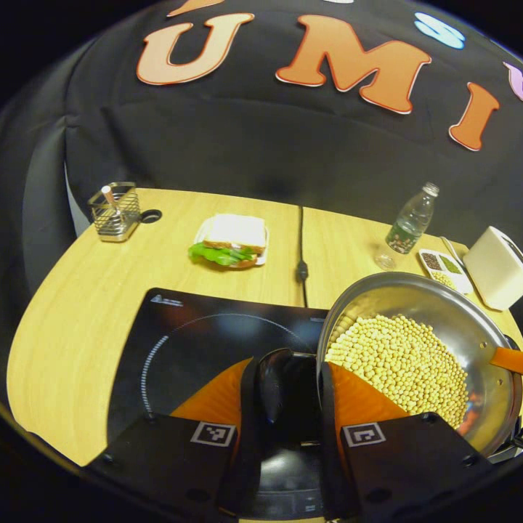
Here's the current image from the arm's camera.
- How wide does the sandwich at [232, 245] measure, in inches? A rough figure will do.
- 4 in
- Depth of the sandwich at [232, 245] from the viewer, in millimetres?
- 371 mm
